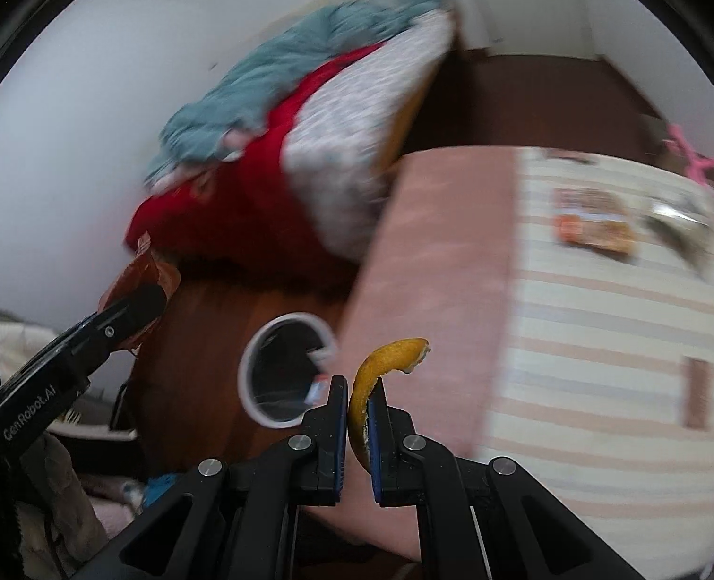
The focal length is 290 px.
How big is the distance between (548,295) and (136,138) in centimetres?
209.0

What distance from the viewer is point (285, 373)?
2.361 feet

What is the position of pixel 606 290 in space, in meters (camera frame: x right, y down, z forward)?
(0.271, -0.006, 0.232)

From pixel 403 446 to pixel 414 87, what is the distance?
83.9 cm

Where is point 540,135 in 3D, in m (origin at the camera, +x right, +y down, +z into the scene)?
(0.817, -0.711, 0.987)

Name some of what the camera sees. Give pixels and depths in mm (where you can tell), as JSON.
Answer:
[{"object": "curled yellow peel", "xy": [381, 367]}, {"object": "brown plaque", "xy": [695, 390]}, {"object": "clear wrapper", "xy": [679, 224]}, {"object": "striped table", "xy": [593, 329], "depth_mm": 224}, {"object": "orange snack bag", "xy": [593, 224], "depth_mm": 254}]

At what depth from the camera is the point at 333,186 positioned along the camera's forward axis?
0.58 metres

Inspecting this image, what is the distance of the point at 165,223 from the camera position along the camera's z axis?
1067mm

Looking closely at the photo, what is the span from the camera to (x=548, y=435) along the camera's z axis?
0.647ft

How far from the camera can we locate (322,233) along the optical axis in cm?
73.0

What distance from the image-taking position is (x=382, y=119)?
21.56 inches

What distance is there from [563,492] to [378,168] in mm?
590

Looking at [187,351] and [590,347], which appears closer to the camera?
[590,347]

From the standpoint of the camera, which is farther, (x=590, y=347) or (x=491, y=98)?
(x=491, y=98)

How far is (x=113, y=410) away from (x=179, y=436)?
0.65 meters

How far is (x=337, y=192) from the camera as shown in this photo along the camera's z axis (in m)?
0.58

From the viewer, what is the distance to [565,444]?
18.4 cm
